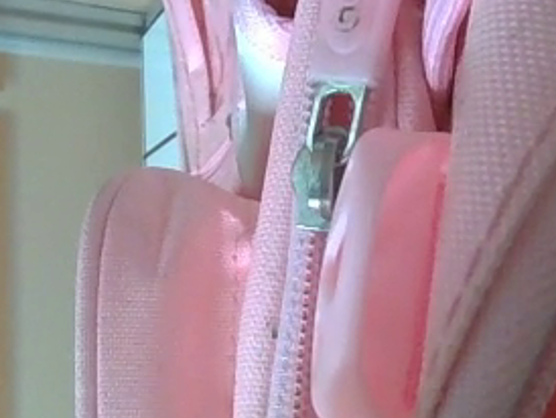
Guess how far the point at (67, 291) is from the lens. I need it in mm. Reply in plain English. The point at (67, 291) has a depth from the camera of 708 mm.
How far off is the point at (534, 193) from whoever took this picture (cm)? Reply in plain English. Looking through the camera, the point at (534, 193) is about 7.1 cm away.
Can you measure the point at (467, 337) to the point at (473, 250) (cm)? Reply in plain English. The real-world distance between the point at (467, 337) and the point at (473, 250) is approximately 0.8 cm.
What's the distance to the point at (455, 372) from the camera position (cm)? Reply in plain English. From where the picture was taken, the point at (455, 372) is about 7.0 cm away.
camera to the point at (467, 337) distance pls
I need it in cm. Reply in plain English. From the lens, the point at (467, 337) is about 7.0 cm away.
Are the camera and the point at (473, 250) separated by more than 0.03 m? yes
